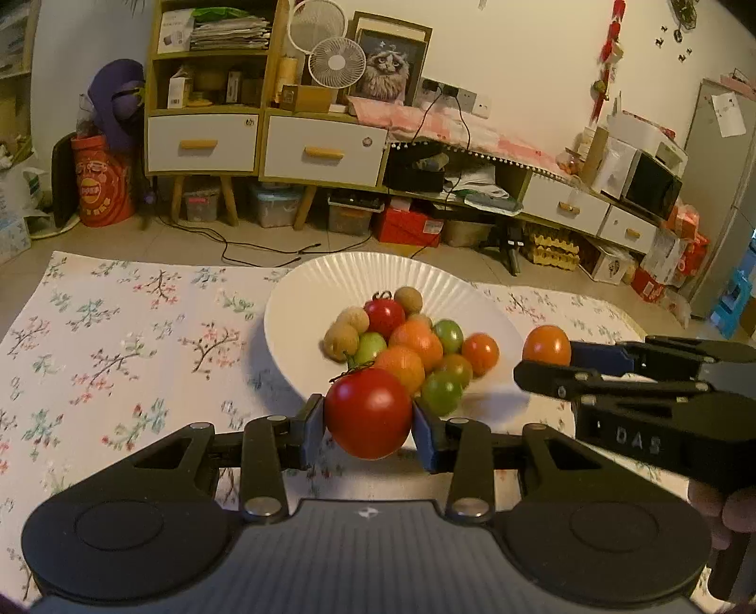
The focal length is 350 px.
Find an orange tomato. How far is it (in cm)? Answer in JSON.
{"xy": [546, 345], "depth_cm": 18.3}
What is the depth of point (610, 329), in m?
0.40
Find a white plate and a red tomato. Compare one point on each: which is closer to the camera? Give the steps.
White plate: at (331, 279), depth ~ 30.0 cm
Red tomato: at (369, 412), depth ~ 13.1 cm
Comparison: 13.1 < 30.0
Closer to the camera: red tomato
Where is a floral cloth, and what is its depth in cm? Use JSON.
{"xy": [118, 340], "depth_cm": 23.6}
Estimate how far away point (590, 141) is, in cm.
112.4
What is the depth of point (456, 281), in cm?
33.3
